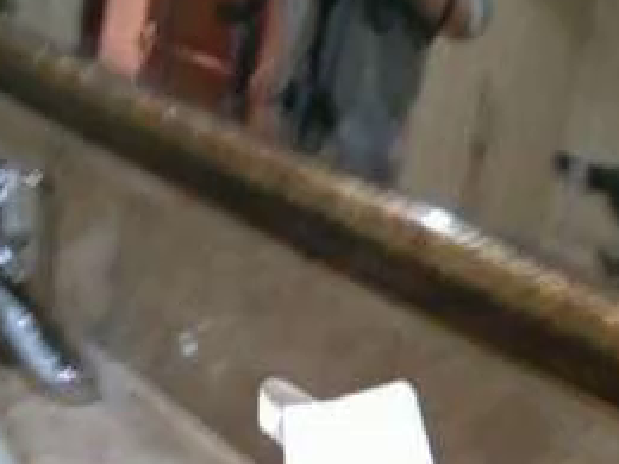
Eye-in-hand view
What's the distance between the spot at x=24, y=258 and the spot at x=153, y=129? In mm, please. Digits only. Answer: 126
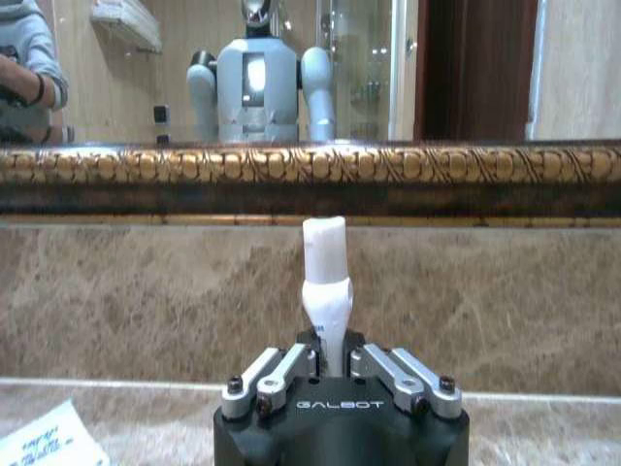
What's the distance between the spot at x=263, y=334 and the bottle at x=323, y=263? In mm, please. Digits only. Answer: 132
